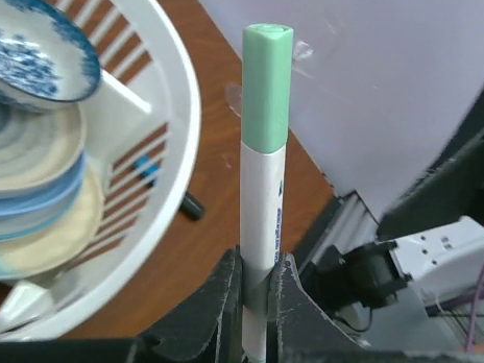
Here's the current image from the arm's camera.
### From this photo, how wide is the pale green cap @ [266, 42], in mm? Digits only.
12

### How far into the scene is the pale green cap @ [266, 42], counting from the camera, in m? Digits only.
0.092

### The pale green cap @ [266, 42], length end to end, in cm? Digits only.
3.1

